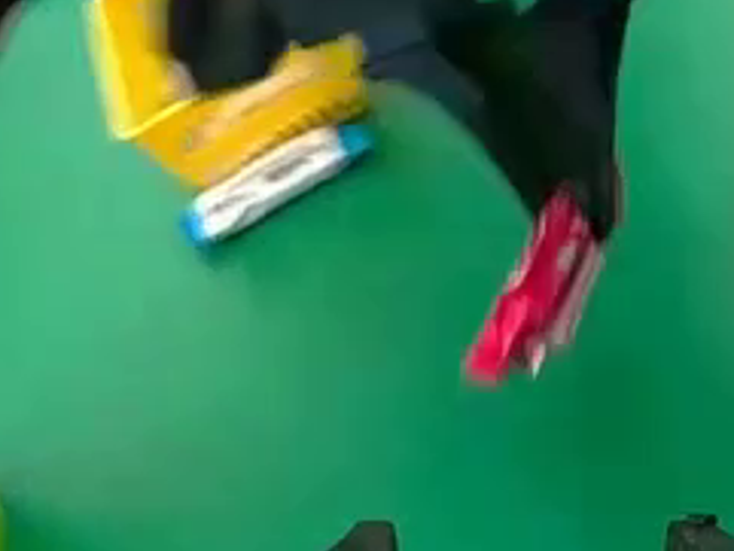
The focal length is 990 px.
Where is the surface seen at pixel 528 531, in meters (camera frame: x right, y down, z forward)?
(0.050, 0.079, 0.295)

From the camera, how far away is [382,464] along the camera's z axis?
1.105ft

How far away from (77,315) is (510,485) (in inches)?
9.74

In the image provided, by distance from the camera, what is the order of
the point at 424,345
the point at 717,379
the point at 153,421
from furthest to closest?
1. the point at 153,421
2. the point at 424,345
3. the point at 717,379

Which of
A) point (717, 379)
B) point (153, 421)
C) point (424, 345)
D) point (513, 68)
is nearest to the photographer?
point (513, 68)

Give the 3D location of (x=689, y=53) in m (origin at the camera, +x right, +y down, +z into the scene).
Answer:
(0.133, -0.090, 0.407)

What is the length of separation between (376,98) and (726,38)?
0.531ft

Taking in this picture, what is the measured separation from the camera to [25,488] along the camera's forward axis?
40.9 cm

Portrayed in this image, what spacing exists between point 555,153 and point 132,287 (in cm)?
25.6

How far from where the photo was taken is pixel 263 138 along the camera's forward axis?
18.34 inches

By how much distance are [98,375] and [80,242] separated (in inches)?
3.96

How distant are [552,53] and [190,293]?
0.768 feet

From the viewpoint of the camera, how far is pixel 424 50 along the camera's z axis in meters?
0.257

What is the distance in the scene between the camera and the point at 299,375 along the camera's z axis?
0.383 meters

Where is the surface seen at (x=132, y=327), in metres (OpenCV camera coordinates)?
(-0.103, 0.024, 0.448)

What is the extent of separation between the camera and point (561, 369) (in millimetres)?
330

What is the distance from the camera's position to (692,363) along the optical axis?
0.309 m

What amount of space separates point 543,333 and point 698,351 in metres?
0.086

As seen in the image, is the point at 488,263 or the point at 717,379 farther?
the point at 488,263

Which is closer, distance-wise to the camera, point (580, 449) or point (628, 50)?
point (580, 449)

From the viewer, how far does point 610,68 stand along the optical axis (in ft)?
0.849

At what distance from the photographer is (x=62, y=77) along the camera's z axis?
2.107ft

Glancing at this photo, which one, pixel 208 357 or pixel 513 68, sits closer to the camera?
pixel 513 68
